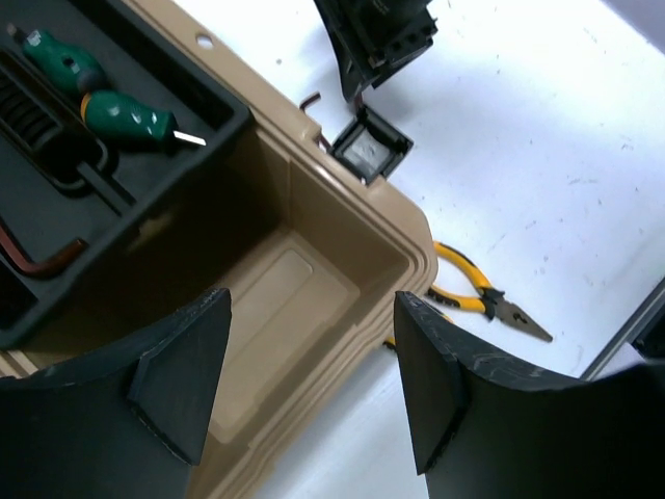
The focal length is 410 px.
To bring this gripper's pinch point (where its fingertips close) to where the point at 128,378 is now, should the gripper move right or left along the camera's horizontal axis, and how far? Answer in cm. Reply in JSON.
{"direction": "left", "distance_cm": 3.1}

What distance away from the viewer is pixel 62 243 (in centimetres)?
28.2

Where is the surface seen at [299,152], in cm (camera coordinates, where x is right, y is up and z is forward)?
(-1.6, 6.6, 26.8)

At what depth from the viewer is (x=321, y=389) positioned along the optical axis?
0.230 meters

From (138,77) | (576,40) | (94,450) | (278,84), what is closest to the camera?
(94,450)

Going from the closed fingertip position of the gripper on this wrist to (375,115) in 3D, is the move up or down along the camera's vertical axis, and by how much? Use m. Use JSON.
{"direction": "up", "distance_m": 0.119}

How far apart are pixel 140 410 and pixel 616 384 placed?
79mm

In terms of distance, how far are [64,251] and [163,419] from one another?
0.235 meters

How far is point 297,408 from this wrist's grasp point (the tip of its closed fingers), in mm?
106

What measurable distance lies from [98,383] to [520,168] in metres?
0.496

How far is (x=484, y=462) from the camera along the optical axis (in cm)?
6.8

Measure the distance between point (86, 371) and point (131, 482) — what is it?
0.024 m

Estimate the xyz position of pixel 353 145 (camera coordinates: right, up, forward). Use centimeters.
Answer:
(2.3, 8.4, 31.6)

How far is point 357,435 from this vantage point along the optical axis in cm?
39.1

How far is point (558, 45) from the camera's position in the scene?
1.687 ft

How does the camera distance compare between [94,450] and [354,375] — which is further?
[354,375]

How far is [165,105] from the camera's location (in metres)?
0.307

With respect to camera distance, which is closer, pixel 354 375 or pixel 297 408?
pixel 297 408

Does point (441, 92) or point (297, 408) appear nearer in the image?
point (297, 408)

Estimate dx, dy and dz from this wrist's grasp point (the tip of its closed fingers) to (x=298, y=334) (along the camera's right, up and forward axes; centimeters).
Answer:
(-2.0, -6.4, 25.8)

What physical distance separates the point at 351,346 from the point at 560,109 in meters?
0.437

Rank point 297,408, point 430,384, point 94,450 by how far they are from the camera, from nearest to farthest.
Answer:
point 94,450, point 430,384, point 297,408

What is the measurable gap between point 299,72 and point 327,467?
42.6cm

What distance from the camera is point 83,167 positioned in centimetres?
27.4

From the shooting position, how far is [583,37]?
52.0 cm

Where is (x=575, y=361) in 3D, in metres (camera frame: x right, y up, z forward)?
(0.262, -0.113, 0.422)

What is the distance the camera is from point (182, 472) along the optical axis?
103mm
